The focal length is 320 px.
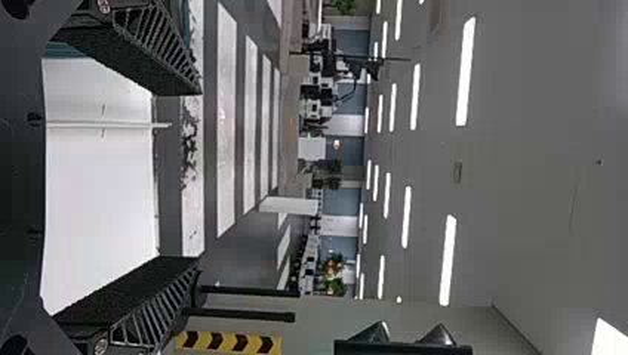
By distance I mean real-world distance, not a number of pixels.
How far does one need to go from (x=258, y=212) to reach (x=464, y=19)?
12.646 ft

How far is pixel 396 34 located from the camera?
823.8cm

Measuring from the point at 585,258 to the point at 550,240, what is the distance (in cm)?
32.5

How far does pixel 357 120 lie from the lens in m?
13.26

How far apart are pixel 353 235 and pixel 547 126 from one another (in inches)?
466.57

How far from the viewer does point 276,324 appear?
2.61 m

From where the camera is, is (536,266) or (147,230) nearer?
(147,230)

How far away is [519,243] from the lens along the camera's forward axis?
2.65 m

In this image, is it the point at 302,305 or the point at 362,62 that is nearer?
the point at 302,305

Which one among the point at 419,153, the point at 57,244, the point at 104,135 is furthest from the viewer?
the point at 419,153

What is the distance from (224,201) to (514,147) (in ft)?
9.19

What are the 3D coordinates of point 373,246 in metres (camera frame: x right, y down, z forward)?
(1.900, 2.240, 10.217)

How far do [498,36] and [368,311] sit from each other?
2952 mm

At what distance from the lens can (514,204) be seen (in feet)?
8.98

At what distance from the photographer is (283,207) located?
5.14m

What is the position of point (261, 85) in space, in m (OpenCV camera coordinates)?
(-0.787, -1.362, 4.791)

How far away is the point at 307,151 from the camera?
882.4 cm

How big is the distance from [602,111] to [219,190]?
301.6 centimetres

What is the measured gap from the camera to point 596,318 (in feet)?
6.14

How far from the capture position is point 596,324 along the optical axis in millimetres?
1871

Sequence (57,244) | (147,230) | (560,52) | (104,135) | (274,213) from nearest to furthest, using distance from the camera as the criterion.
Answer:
(57,244), (104,135), (147,230), (560,52), (274,213)

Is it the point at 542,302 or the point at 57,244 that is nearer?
the point at 57,244

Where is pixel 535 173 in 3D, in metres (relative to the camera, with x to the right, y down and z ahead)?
(1.728, -0.018, 2.489)
